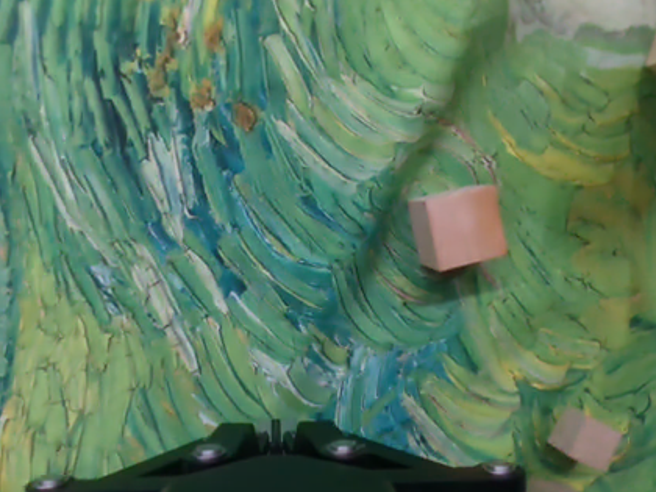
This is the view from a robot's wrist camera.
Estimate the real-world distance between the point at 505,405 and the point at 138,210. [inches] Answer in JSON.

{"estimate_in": 7.7}

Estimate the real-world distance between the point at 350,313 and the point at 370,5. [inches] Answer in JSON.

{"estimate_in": 5.6}

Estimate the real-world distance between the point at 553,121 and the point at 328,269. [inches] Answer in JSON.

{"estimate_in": 5.1}

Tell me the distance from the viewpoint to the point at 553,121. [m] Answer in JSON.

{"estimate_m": 0.342}

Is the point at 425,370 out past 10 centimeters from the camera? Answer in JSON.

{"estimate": true}

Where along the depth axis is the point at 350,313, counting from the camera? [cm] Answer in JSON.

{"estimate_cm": 33.1}

